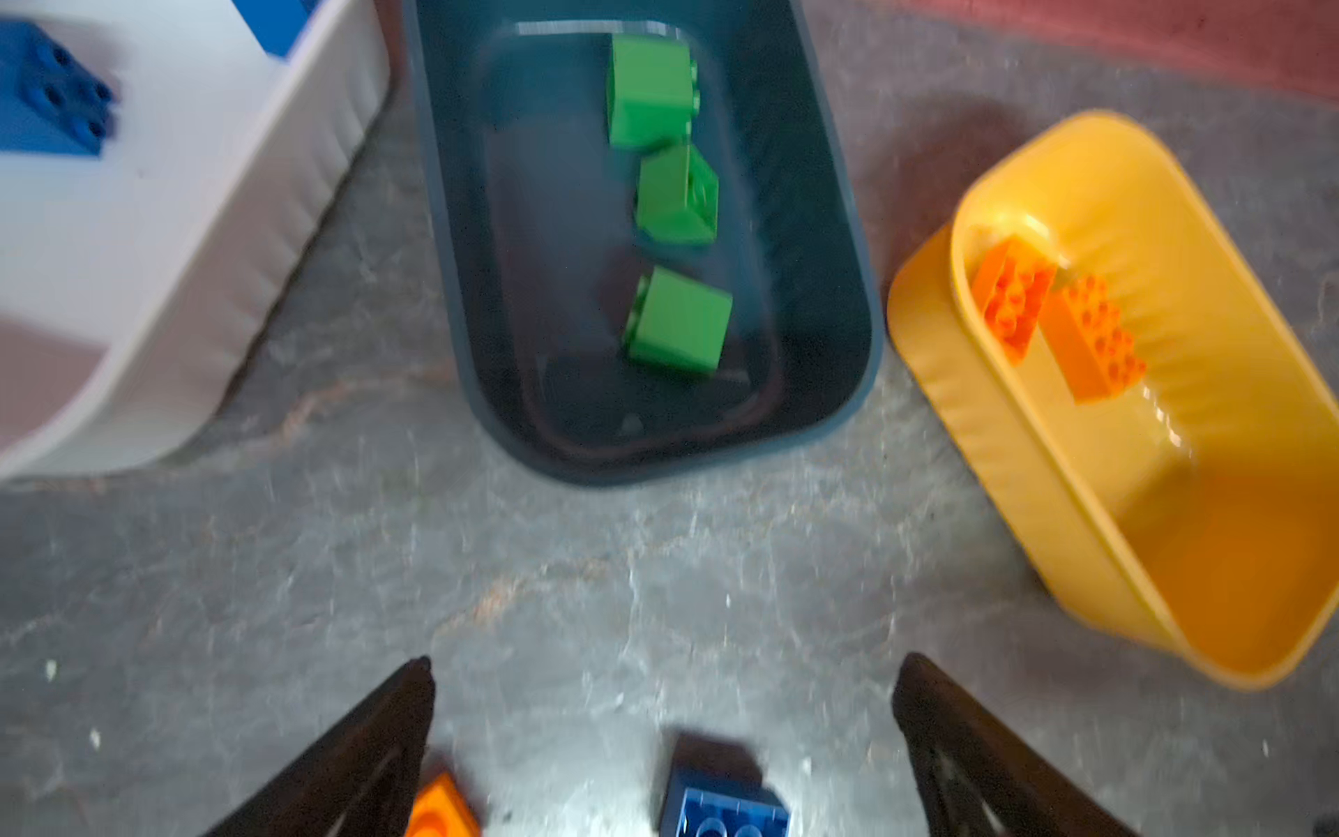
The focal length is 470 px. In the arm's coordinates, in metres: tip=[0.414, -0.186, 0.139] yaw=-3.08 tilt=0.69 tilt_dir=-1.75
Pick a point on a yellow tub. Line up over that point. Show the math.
Yellow tub: at (1164, 495)
Spot straight below the gripper: (606, 591)
Error right in the picture: about 0.338 m
Error up in the picture: about 0.040 m
Picture right, in the arm's axes = (cos(yaw), sin(yaw)) = (cos(-3.08), sin(-3.08)) = (-0.998, -0.062)
Picture up, in the arm's axes = (-sin(yaw), cos(yaw)) = (0.062, -0.998)
Move = error right * picture right + error up * picture up = 0.338 * (-0.998, -0.062) + 0.040 * (0.062, -0.998) = (-0.335, -0.061) m
Target = tip + move = (0.414, -0.186) + (-0.335, -0.061) = (0.079, -0.247) m
Length of the move = sqrt((-0.335)^2 + (-0.061)^2) = 0.341 m
Already lined up (within 0.02 m)? 0.341 >= 0.02, so no
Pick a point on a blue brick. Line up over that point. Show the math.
Blue brick: at (713, 806)
Spot straight below the gripper: (606, 591)
Error right in the picture: about 0.044 m
Error up in the picture: about -0.080 m
Picture right, in the arm's axes = (cos(yaw), sin(yaw)) = (cos(-3.08), sin(-3.08)) = (-0.998, -0.062)
Picture up, in the arm's axes = (-sin(yaw), cos(yaw)) = (0.062, -0.998)
Move = error right * picture right + error up * picture up = 0.044 * (-0.998, -0.062) + (-0.080) * (0.062, -0.998) = (-0.049, 0.077) m
Target = tip + move = (0.414, -0.186) + (-0.049, 0.077) = (0.365, -0.109) m
Length of the move = sqrt((-0.049)^2 + 0.077^2) = 0.091 m
Already lined up (within 0.02 m)? 0.091 >= 0.02, so no
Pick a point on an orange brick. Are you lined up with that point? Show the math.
Orange brick: at (1090, 344)
Spot straight below the gripper: (606, 591)
Error right in the picture: about 0.271 m
Error up in the picture: about 0.119 m
Picture right, in the arm's axes = (cos(yaw), sin(yaw)) = (cos(-3.08), sin(-3.08)) = (-0.998, -0.062)
Picture up, in the arm's axes = (-sin(yaw), cos(yaw)) = (0.062, -0.998)
Move = error right * picture right + error up * picture up = 0.271 * (-0.998, -0.062) + 0.119 * (0.062, -0.998) = (-0.263, -0.136) m
Target = tip + move = (0.414, -0.186) + (-0.263, -0.136) = (0.151, -0.322) m
Length of the move = sqrt((-0.263)^2 + (-0.136)^2) = 0.296 m
Lined up (within 0.02 m)? 0.296 >= 0.02, so no
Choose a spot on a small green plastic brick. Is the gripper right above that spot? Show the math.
Small green plastic brick: at (681, 309)
Spot straight below the gripper: (606, 591)
Error right in the picture: about 0.027 m
Error up in the picture: about 0.116 m
Picture right, in the arm's axes = (cos(yaw), sin(yaw)) = (cos(-3.08), sin(-3.08)) = (-0.998, -0.062)
Picture up, in the arm's axes = (-sin(yaw), cos(yaw)) = (0.062, -0.998)
Move = error right * picture right + error up * picture up = 0.027 * (-0.998, -0.062) + 0.116 * (0.062, -0.998) = (-0.020, -0.117) m
Target = tip + move = (0.414, -0.186) + (-0.020, -0.117) = (0.394, -0.303) m
Length of the move = sqrt((-0.020)^2 + (-0.117)^2) = 0.119 m
Lined up (within 0.02 m)? 0.119 >= 0.02, so no
